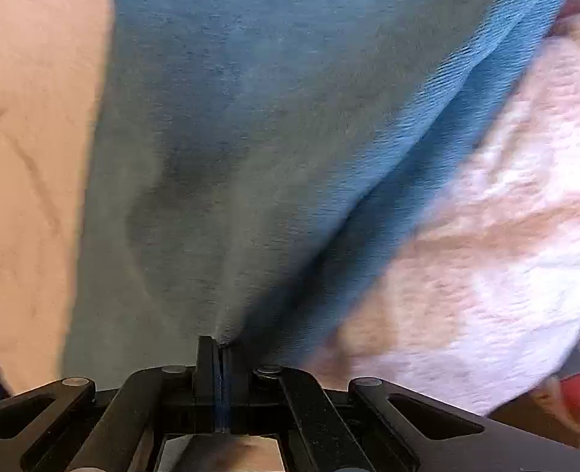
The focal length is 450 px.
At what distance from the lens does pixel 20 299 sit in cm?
52.7

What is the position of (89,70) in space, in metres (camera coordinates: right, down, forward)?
(-0.170, -0.146, 0.346)

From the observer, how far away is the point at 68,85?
37.7cm

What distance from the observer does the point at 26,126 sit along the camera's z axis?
0.456 m

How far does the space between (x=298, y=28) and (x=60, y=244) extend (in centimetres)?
36.5

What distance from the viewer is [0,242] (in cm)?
56.0

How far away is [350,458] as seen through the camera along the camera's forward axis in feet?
0.212

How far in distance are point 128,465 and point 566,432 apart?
30.47 inches

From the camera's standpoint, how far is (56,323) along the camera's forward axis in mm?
433

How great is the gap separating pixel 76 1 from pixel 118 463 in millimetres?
427

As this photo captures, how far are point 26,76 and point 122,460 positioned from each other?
0.521 metres

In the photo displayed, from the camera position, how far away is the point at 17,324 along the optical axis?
0.546m

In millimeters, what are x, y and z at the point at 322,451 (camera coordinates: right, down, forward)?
(6, 34, 66)

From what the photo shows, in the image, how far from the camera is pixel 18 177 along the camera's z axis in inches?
19.16

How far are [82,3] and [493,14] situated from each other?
0.376m

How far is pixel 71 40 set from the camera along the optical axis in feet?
1.198

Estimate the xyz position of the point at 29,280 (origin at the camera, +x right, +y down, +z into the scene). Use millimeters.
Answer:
(-322, 55, 493)
